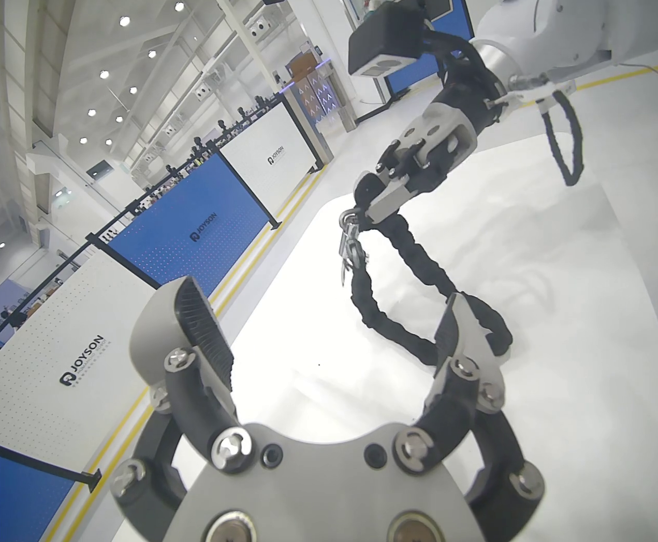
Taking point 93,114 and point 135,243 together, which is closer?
point 135,243

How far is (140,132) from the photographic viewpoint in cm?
459.4

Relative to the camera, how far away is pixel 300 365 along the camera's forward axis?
363 millimetres

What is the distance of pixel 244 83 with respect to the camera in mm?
4201

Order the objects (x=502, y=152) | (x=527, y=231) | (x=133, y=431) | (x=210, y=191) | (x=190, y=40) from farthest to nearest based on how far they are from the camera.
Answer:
(x=190, y=40)
(x=210, y=191)
(x=133, y=431)
(x=502, y=152)
(x=527, y=231)

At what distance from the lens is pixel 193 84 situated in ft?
14.195

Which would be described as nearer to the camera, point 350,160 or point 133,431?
point 133,431

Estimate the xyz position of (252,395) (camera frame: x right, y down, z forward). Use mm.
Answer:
(-118, 193, 369)

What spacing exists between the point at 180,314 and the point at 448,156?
0.243 meters

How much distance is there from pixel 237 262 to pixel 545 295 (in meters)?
3.050

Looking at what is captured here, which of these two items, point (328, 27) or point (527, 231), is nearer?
point (527, 231)

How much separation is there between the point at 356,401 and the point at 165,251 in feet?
8.478

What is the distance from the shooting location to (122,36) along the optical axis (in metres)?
3.339

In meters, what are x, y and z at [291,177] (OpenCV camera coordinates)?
(-0.524, -1.297, 3.445)

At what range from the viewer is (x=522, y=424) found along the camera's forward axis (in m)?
0.195

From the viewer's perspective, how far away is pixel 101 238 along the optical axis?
1.925 metres

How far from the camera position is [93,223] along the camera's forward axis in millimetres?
3884

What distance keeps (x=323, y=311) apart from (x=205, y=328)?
322 millimetres

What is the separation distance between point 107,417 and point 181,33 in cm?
574.6

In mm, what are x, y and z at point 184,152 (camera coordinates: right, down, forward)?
(-2822, -2328, 4704)

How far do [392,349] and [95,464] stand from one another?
9.667 feet

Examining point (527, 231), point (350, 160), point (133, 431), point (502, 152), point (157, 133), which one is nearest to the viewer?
point (527, 231)

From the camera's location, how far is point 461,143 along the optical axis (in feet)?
0.741
